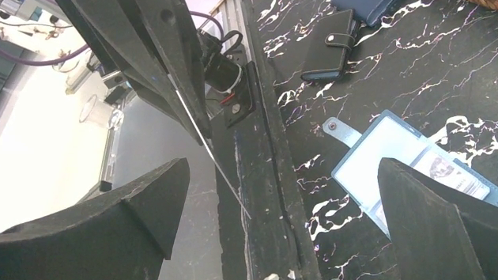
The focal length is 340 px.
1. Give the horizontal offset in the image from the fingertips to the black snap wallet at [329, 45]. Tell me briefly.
68mm to the right, roughly.
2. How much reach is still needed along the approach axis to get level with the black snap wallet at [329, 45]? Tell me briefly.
Around 322mm forward.
